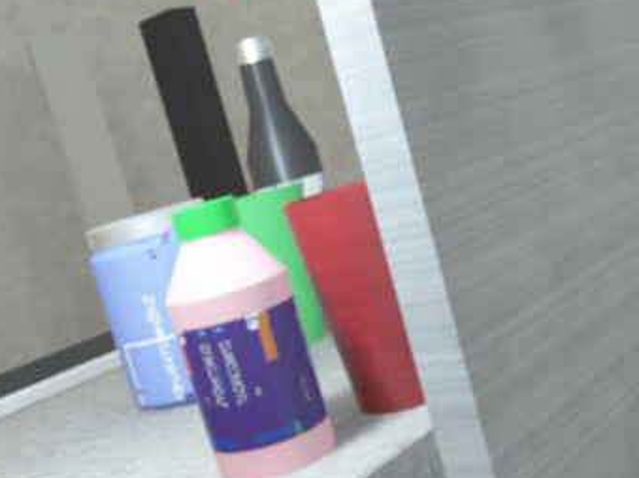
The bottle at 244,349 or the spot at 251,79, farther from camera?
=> the spot at 251,79
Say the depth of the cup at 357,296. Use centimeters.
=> 47.3 cm
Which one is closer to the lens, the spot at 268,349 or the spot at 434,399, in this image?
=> the spot at 434,399
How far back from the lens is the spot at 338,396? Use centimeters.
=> 54.6 cm
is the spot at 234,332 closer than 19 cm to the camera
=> nope
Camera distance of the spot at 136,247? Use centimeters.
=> 61.4 cm
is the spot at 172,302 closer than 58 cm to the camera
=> yep
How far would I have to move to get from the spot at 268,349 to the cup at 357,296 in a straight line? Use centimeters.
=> 6.2 cm
